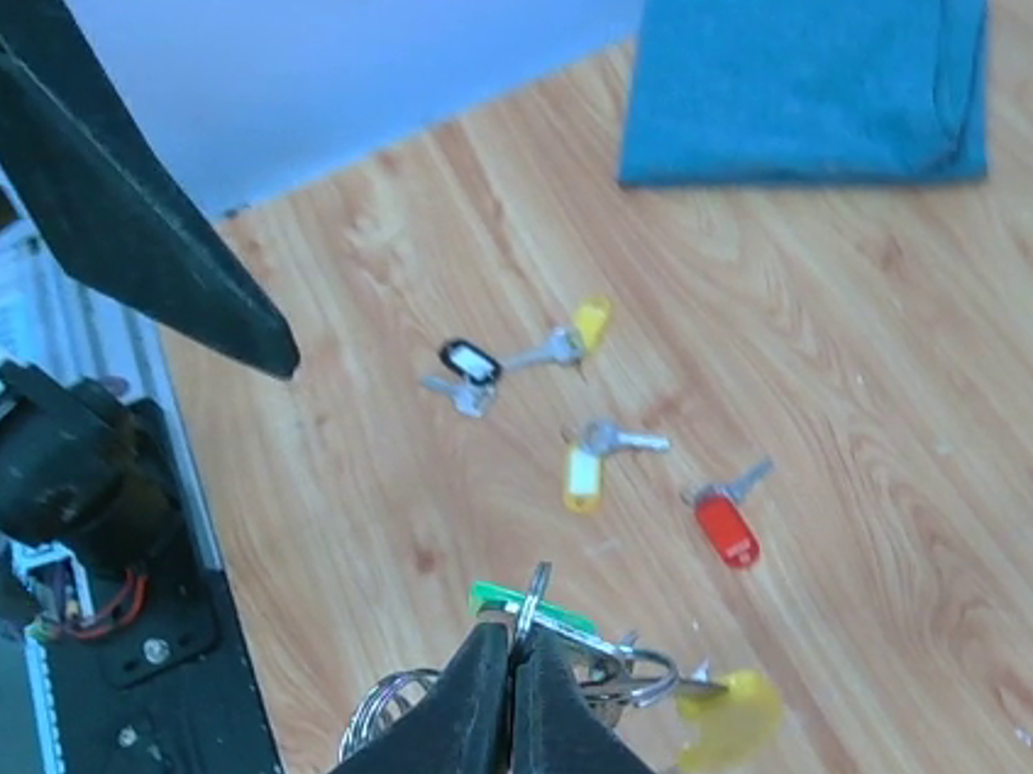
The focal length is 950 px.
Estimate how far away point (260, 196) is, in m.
0.797
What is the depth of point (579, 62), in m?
0.733
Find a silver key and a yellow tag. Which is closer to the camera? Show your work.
Silver key: pixel (604, 435), depth ≈ 57.7 cm
Yellow tag: pixel (736, 721), depth ≈ 49.0 cm
Depths: 49.0 < 57.7
Closer to the camera: yellow tag
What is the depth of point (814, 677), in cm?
49.3
